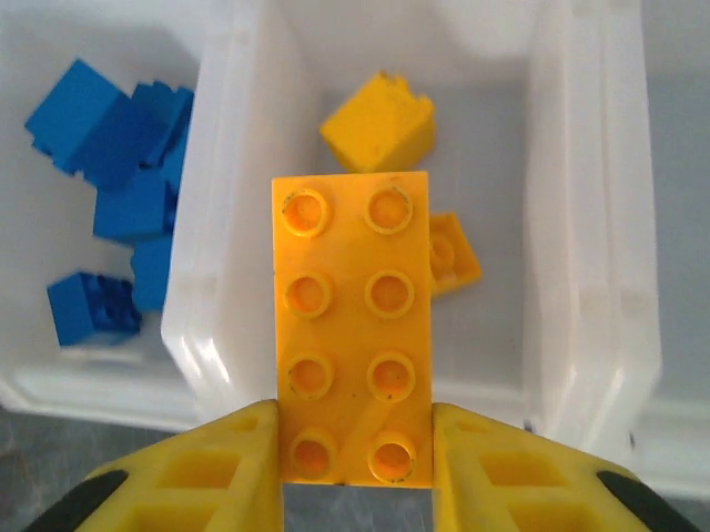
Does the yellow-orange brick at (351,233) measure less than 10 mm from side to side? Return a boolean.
False
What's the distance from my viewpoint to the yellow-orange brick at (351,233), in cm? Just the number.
8.4
